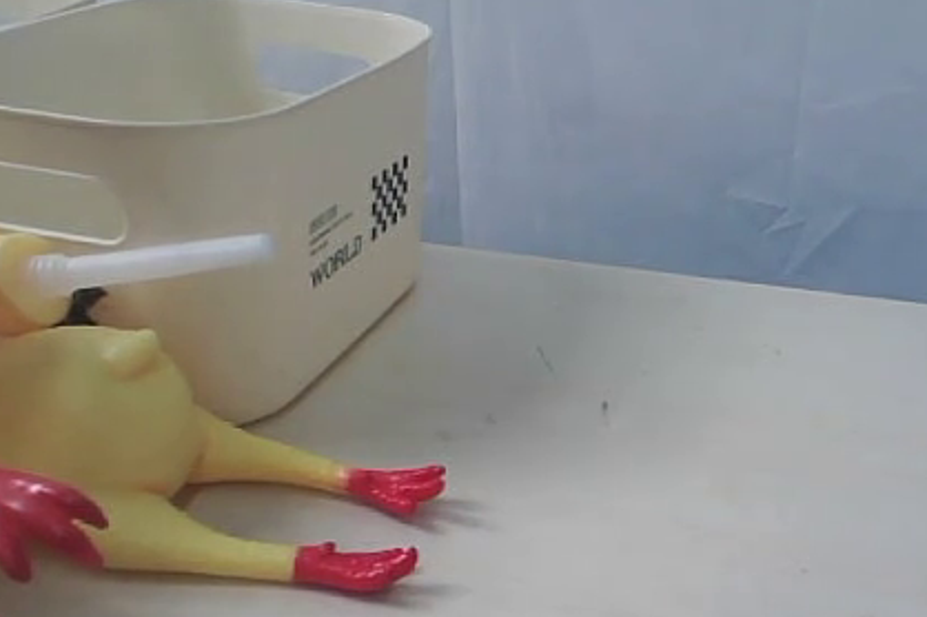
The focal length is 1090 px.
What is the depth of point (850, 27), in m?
0.698
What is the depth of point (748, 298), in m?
0.654
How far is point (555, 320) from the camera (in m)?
0.615
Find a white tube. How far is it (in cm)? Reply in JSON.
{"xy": [56, 274], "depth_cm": 42.4}
